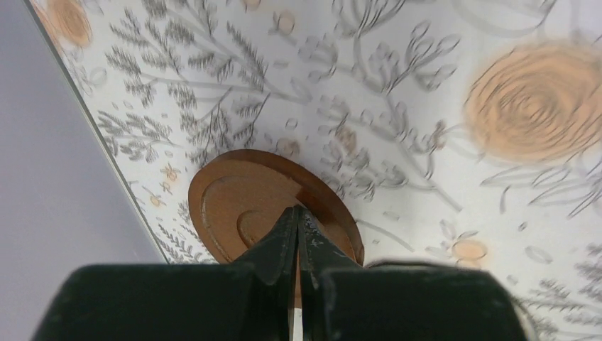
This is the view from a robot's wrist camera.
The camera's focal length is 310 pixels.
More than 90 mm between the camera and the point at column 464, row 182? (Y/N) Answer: Y
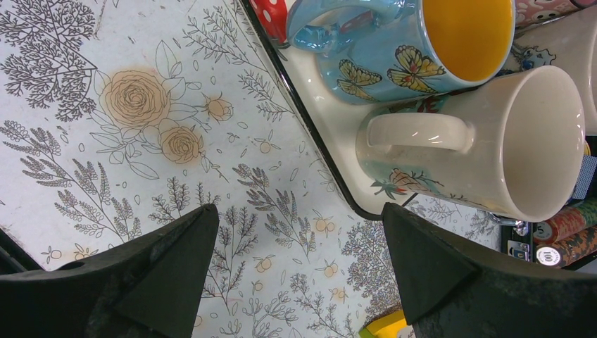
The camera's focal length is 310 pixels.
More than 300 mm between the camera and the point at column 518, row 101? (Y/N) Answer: N
